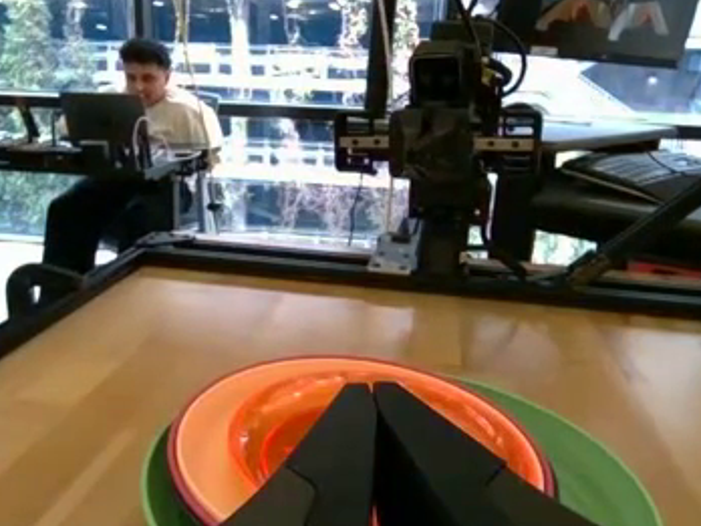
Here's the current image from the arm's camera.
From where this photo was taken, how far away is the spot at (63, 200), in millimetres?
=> Roughly 2380 millimetres.
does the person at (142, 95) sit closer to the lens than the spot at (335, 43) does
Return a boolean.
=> True
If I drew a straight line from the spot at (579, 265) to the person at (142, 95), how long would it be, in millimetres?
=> Roughly 1866 millimetres.
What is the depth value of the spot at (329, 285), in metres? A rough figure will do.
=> Roughly 0.77 metres.
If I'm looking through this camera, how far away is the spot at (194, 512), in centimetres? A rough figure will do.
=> Roughly 29 centimetres.
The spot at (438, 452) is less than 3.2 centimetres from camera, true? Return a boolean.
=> False
